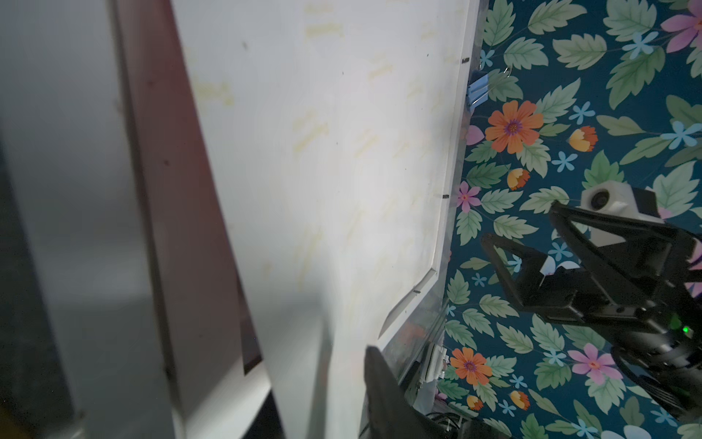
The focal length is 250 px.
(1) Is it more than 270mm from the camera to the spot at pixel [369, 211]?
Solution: nope
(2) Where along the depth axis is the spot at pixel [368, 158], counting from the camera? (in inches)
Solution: About 4.6in.
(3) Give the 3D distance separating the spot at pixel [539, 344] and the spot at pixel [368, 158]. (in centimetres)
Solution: 60.7cm or so.
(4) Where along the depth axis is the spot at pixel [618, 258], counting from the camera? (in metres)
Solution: I'd say 0.176m.
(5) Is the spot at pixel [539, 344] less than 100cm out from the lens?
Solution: yep
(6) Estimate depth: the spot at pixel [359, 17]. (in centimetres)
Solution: 9.4cm or so.
